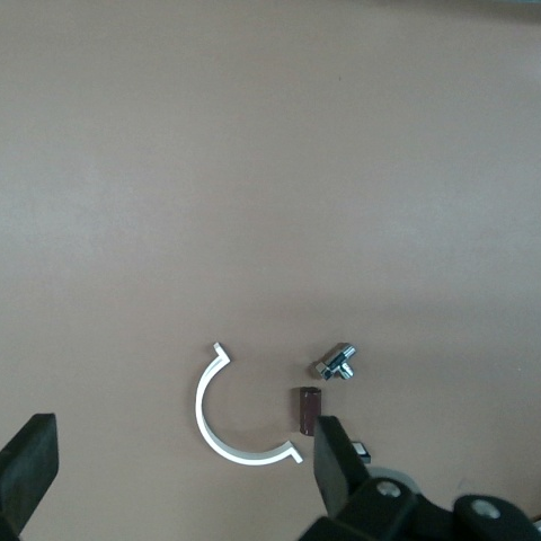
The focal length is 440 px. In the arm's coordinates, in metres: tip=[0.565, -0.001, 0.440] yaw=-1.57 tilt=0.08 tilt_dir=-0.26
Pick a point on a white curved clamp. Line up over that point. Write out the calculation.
White curved clamp: at (201, 411)
Going straight down, the gripper lands at: (200, 317)
Error right in the image ≈ -0.001 m
Error up in the image ≈ -0.128 m
Image right, in the arm's axes = (cos(yaw), sin(yaw)) = (cos(-1.57), sin(-1.57)) = (0.001, -1.000)
Image up, in the arm's axes = (-sin(yaw), cos(yaw)) = (1.000, 0.001)
Move = error right × image right + error up × image up = -0.001 × (0.001, -1.000) + (-0.128) × (1.000, 0.001) = (-0.128, 0.001) m
Goal = tip + move = (0.565, -0.001) + (-0.128, 0.001) = (0.437, 0.000) m
Distance to move = √((-0.128)² + 0.001²) = 0.128 m
Lined up already (within 0.02 m)? 0.128 ≥ 0.02, so no
